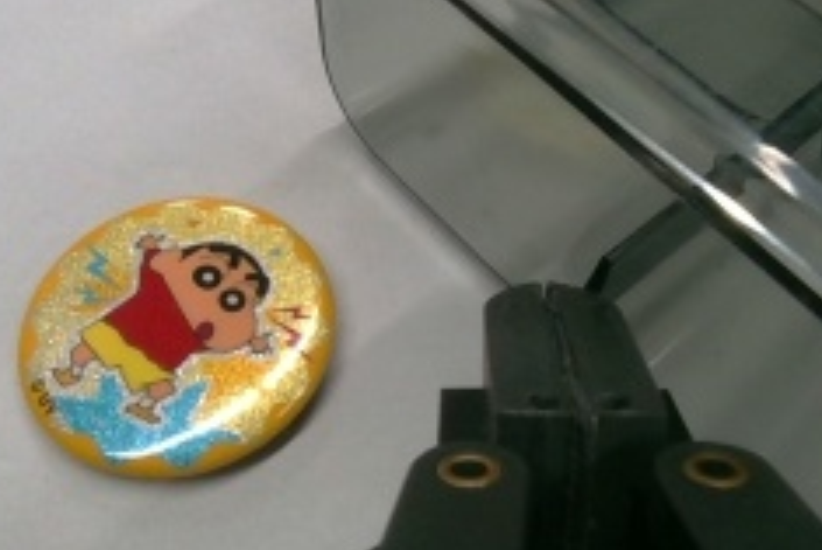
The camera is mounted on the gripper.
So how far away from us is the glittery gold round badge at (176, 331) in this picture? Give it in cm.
10.7 cm
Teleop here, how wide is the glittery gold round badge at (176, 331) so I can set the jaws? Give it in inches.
1.7 in
